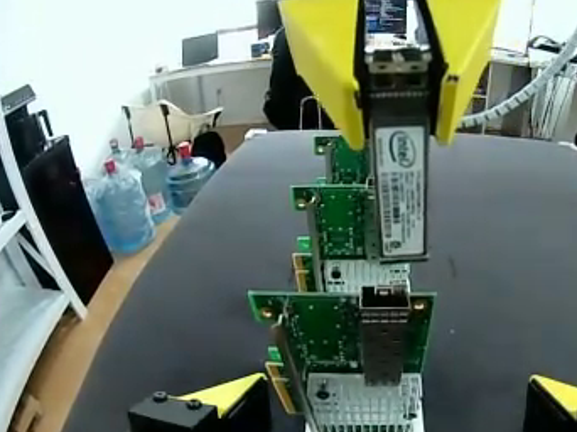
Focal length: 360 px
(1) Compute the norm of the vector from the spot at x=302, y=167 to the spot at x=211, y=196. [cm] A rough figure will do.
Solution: 15cm.
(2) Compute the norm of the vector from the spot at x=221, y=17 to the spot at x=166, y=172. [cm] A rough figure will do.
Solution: 179cm.
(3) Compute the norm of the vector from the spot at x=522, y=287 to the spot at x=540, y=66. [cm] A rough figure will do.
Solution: 243cm.
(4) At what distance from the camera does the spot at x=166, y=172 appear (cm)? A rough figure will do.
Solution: 193cm.
